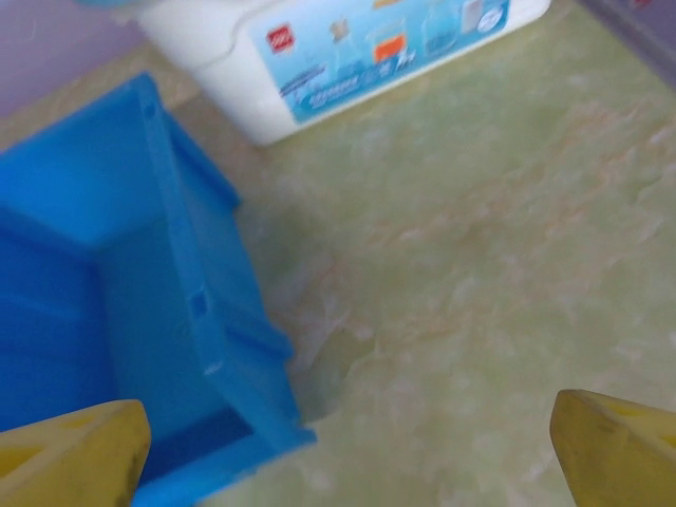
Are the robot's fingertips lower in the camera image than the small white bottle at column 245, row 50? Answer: Yes
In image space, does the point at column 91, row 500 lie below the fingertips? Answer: Yes
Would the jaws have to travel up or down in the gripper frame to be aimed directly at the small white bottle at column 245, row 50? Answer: Up
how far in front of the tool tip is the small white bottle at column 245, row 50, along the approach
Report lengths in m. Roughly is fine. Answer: Roughly 0.22 metres
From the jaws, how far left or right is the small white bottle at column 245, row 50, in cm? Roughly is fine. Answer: 6 centimetres to the left
